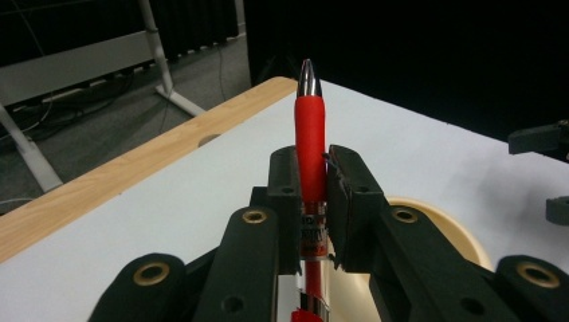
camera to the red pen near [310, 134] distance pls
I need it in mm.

100mm.

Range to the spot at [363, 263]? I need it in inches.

3.1in.

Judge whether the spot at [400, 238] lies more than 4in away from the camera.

No.

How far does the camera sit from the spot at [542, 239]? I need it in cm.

29.5cm.

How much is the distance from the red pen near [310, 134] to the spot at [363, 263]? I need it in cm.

4.4cm.

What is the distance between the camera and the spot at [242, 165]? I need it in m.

0.383m.

